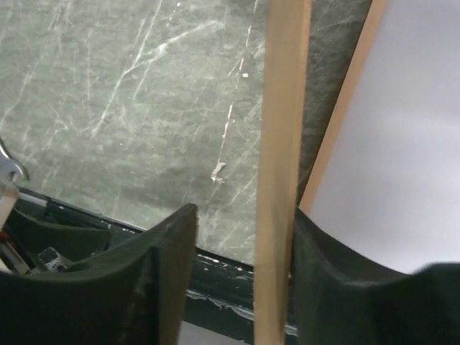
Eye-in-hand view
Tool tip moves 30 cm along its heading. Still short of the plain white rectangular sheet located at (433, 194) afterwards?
no
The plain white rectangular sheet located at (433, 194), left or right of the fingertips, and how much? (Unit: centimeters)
23.3 right
